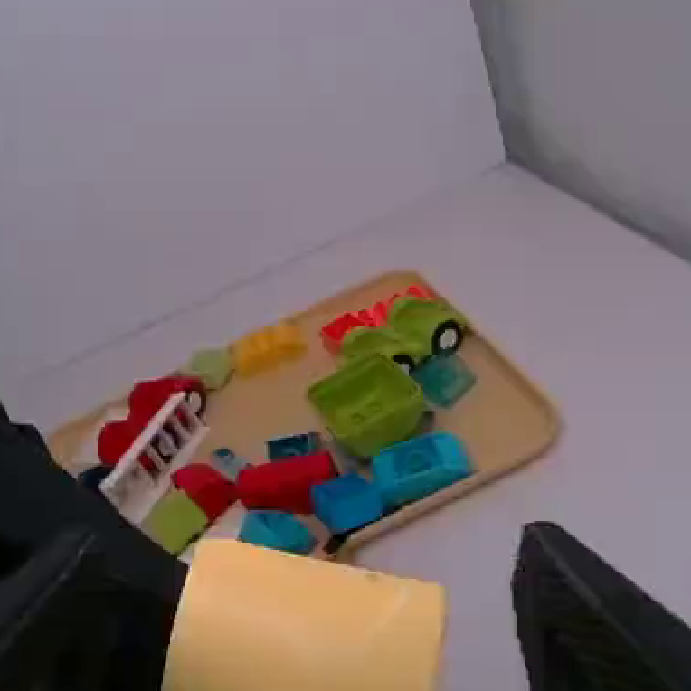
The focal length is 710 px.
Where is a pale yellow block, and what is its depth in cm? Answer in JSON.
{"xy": [290, 641], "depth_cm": 8.1}
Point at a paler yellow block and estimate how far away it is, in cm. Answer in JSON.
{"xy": [257, 351], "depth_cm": 61.2}
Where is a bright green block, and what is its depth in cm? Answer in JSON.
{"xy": [176, 521], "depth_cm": 47.1}
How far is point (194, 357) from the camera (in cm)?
63.1
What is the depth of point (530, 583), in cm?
8.9
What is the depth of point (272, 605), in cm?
8.4
